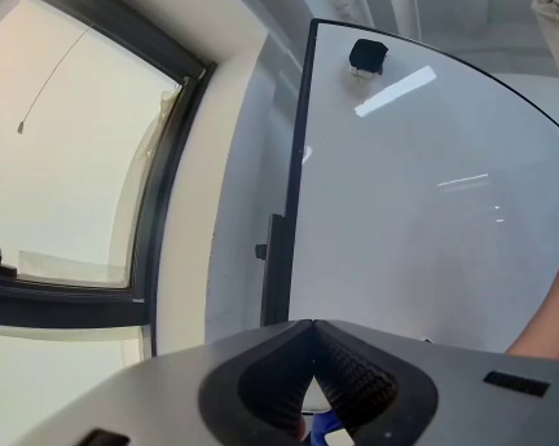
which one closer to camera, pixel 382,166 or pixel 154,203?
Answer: pixel 382,166
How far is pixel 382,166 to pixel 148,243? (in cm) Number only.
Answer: 61.4
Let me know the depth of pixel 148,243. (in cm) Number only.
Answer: 52.1
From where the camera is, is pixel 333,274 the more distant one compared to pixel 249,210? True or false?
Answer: False.
